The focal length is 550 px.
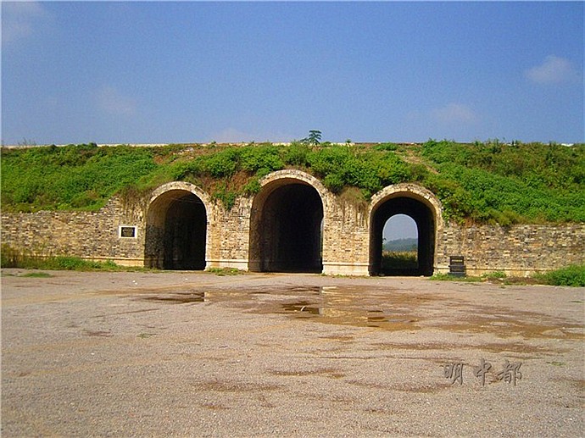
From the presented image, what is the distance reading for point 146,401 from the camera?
4613 millimetres

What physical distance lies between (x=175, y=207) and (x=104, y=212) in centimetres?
376

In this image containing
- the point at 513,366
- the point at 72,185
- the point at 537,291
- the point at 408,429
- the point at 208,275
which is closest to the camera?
the point at 408,429

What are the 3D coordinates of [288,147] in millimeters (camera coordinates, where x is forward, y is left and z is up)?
(24953, 174, 3244)

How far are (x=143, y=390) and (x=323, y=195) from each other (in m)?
19.0

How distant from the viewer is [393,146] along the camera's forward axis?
27.0 m

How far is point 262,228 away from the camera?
1026 inches

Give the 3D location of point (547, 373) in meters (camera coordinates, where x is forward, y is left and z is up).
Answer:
(5.98, -2.78, -1.68)

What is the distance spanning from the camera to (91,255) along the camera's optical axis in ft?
80.4

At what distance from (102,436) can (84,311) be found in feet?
21.5

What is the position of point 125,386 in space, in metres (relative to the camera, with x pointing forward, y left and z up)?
(5.04, 1.53, -1.54)

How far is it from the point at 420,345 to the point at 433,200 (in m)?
15.9

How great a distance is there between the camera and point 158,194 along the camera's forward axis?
24531 mm

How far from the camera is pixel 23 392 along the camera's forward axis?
4.76 meters

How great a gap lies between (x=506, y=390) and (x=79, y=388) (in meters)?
3.99

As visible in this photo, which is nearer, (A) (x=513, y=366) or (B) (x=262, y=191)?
(A) (x=513, y=366)

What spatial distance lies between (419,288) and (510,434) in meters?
13.3

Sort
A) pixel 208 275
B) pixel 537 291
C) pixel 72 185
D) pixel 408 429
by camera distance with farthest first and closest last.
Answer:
1. pixel 72 185
2. pixel 208 275
3. pixel 537 291
4. pixel 408 429

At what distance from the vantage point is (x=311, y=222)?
119 feet

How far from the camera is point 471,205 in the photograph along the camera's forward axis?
22125 millimetres

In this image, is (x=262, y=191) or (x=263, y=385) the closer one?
(x=263, y=385)

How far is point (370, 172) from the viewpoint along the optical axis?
2338cm

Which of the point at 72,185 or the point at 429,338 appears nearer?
the point at 429,338
